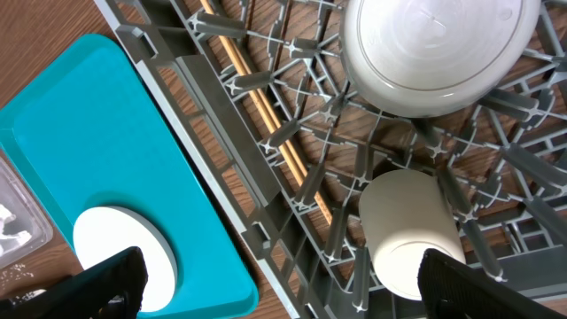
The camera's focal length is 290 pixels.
**Question:** Along the line the hand is pointing, how far ahead of the fingertips does the white cup at (408, 222) lie in millimetres?
**Answer:** Around 82 mm forward.

**Question:** L/R offset to the white cup at (408, 222) from the tips in millimetres?
**Answer:** 83 mm to the right.

